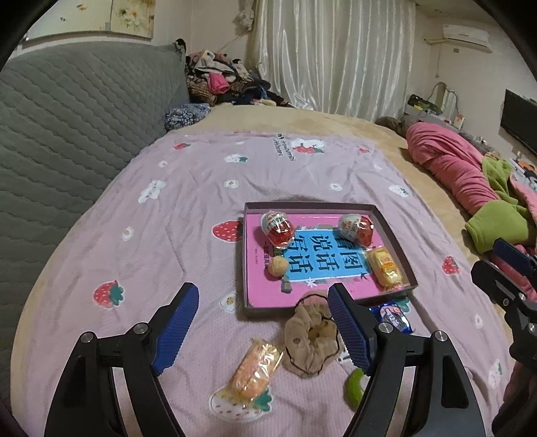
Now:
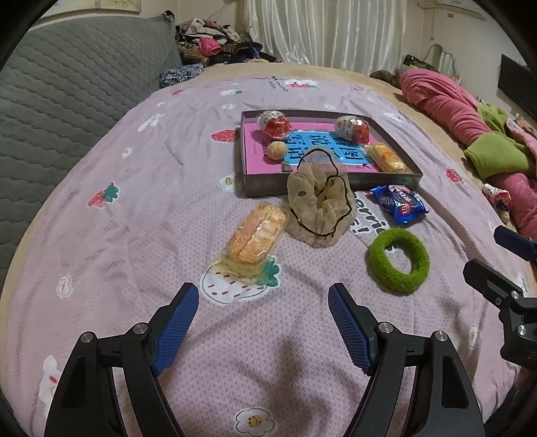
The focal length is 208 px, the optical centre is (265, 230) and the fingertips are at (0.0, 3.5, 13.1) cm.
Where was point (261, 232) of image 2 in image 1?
[258, 374]
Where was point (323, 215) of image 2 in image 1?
[313, 353]
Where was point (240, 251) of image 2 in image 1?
[241, 390]
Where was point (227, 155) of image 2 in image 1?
[228, 262]
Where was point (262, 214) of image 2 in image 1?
[260, 355]
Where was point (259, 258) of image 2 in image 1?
[256, 395]
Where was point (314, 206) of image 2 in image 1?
[306, 346]
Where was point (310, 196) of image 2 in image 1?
[304, 342]
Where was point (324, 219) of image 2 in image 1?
[313, 357]
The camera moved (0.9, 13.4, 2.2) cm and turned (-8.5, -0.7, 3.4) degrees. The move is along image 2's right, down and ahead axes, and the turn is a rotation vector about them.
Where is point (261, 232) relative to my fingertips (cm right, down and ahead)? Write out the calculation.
Match in image 1: (258, 374)
Lens distortion: too large to triangulate
Estimated depth ≈ 20.1 cm
Right of the camera = (x - centre x) * depth / focal length = (261 - 265) * 20.1 / 208 = -0.4 cm
Down from the camera = (y - centre y) * depth / focal length = (232 - 230) * 20.1 / 208 = 0.2 cm
Offset = (right, down, depth) - fingertips = (-0.4, 0.2, 20.1) - (0.0, 3.5, 13.1) = (-0.4, -3.3, 7.0) cm
Would closing now pinch that exact spot? no
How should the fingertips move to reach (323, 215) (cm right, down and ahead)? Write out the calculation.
Match in image 1: (313, 353)
Lens distortion: too large to triangulate
Estimated depth ≈ 22.0 cm
Right of the camera ≈ 6.4 cm
Down from the camera ≈ -1.6 cm
Offset = (right, down, depth) - fingertips = (6.4, -1.6, 22.0) - (0.0, 3.5, 13.1) = (6.4, -5.1, 8.9) cm
Would closing now pinch that exact spot? no
